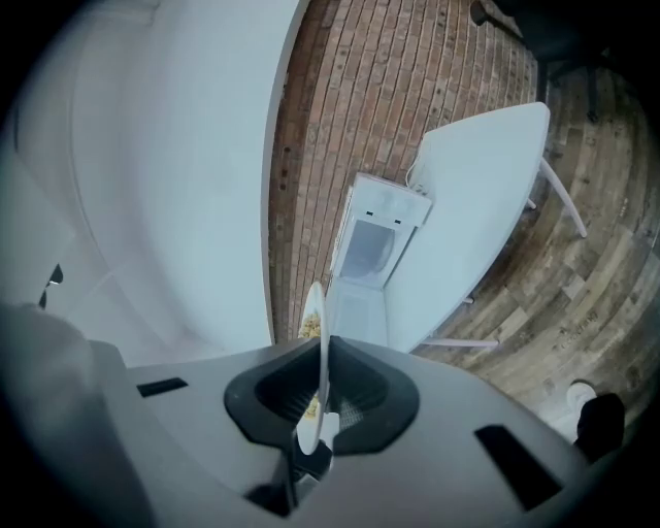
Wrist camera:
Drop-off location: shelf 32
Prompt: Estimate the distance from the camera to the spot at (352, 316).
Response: 57.5 centimetres

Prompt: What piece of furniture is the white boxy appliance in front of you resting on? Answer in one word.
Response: Table

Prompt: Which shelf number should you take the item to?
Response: Shelf 32

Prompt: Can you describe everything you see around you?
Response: My gripper is holding a white plate with yellow on it, seen edge-on. Beyond it is a white table with a boxy white appliance on top, next to a brick wall and a wood-look floor. A dark chair is near the top right, and part of someone's foot shows at the lower right.

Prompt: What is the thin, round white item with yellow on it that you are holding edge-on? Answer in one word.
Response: Plate

